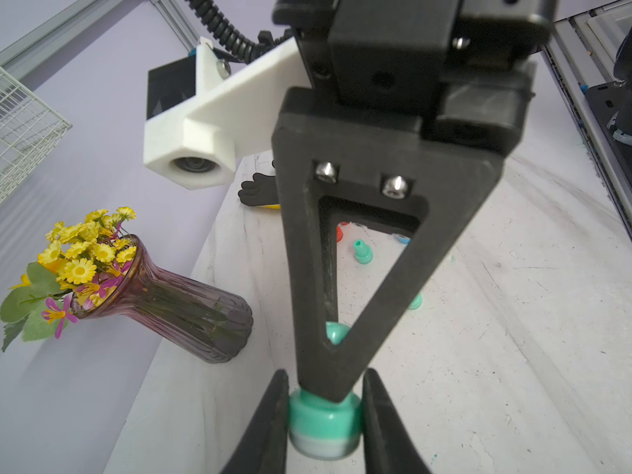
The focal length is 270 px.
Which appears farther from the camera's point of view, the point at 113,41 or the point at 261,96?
the point at 113,41

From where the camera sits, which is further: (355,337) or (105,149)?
(105,149)

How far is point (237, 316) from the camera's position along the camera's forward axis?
422 millimetres

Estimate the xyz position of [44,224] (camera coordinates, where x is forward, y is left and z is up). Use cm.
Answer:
(42.3, 41.1, 1.8)

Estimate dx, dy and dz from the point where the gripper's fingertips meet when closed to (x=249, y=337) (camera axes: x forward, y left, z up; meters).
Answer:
(0.350, 0.113, -0.104)

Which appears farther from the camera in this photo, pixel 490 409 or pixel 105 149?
pixel 105 149

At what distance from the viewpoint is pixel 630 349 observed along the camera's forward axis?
237 mm

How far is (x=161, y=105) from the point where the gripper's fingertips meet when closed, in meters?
0.126

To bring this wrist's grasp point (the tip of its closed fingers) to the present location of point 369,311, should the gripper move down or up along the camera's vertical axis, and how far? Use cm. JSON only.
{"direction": "up", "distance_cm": 2.9}

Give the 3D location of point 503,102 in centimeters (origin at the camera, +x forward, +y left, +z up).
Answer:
(5.8, -4.2, 2.8)

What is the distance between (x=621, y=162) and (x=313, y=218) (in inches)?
18.06

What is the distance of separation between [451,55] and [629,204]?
410 millimetres

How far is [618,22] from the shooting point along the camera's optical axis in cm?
42.6

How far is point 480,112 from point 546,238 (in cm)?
35.8

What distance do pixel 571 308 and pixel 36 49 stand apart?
774mm

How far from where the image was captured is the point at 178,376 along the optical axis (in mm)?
469

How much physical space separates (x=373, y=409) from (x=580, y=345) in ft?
1.025

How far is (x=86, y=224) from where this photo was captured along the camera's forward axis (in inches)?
12.08

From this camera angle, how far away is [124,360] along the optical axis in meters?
0.500

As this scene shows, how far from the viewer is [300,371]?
0.279ft

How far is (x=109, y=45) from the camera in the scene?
0.510 metres

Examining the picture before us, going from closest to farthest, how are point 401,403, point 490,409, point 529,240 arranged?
point 490,409 < point 401,403 < point 529,240

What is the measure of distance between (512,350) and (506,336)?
0.53 inches

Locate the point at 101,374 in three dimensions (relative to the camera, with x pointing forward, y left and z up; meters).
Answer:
(0.469, 0.359, -0.216)

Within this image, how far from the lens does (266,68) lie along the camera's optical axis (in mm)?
97

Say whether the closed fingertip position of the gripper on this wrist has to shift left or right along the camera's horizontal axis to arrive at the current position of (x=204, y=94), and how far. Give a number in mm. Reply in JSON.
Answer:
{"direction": "left", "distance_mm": 49}

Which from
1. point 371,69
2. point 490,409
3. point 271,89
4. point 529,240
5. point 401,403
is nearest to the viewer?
point 371,69
